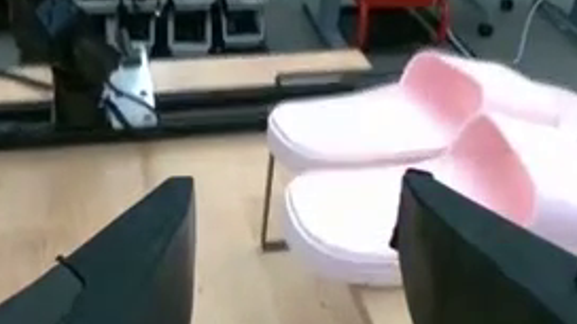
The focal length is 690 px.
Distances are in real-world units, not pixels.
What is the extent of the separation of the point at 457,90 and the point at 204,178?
1.008ft

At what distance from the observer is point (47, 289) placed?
0.068 m

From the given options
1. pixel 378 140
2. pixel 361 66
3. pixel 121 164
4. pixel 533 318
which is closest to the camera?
pixel 533 318

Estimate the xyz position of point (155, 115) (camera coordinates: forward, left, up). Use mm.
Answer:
(759, 150, 53)

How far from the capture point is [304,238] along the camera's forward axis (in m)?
0.390

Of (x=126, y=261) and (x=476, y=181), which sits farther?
(x=476, y=181)

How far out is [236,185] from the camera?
70.5 centimetres

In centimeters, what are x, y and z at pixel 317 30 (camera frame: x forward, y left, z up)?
(293.1, -11.9, 56.8)

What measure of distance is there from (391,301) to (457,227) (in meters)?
0.317

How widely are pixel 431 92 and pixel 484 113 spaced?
6.8cm

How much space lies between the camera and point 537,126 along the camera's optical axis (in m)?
0.466

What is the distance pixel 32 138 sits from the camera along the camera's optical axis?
72.0cm

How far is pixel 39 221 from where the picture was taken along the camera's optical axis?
63.5 centimetres

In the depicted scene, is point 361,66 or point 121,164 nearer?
point 121,164

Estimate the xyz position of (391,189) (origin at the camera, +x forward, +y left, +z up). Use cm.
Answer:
(43.1, -6.2, -1.6)

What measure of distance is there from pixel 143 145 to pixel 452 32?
8.214 feet

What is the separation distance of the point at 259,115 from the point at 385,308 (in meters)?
0.427

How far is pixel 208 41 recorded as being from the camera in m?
2.451

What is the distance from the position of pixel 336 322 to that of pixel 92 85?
35.7 cm

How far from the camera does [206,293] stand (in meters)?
0.586

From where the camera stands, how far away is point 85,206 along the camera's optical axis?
0.657 meters

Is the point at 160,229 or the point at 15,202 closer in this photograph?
the point at 160,229

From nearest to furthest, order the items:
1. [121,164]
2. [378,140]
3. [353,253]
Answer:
[353,253]
[378,140]
[121,164]
